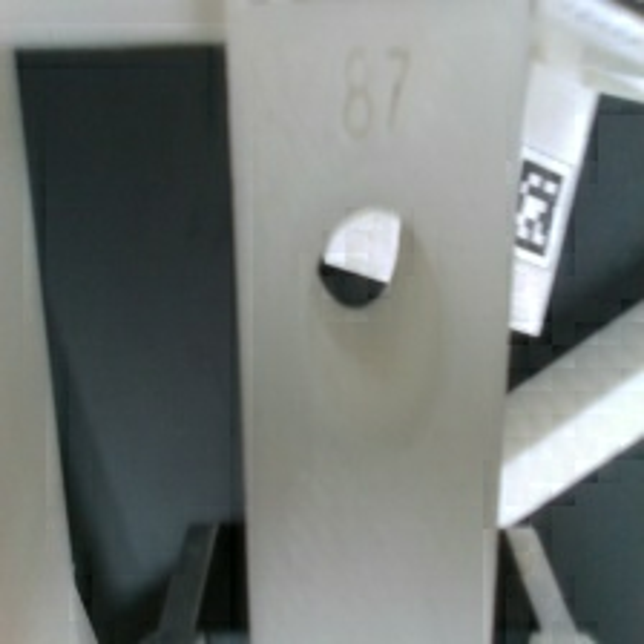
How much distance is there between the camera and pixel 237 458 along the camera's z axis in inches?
8.99

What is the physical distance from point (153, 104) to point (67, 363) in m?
0.081

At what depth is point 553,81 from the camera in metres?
0.191

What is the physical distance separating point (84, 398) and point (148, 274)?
0.047 metres

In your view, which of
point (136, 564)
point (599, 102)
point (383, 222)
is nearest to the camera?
point (383, 222)

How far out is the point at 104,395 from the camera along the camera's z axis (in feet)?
0.709

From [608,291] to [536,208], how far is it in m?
0.055

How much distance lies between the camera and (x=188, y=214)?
0.203m

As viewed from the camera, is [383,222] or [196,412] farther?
[196,412]

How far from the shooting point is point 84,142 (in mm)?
193

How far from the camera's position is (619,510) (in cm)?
25.2

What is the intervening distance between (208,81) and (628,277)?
207mm

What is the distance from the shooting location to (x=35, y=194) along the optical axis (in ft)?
0.640

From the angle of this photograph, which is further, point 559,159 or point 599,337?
point 599,337

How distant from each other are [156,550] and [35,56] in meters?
0.140

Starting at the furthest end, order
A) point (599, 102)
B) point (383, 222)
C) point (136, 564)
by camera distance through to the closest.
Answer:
point (136, 564), point (599, 102), point (383, 222)

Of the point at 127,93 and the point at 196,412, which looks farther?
the point at 196,412

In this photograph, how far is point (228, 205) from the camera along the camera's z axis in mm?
203

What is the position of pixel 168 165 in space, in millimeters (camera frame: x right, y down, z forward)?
(-69, -37, 197)

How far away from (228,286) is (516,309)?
0.135 meters

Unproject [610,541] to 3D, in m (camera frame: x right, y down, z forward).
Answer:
(0.160, 0.071, 0.256)

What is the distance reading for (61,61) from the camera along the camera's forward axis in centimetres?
18.6

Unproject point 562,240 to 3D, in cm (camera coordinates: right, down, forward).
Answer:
(11.1, -2.0, 21.6)
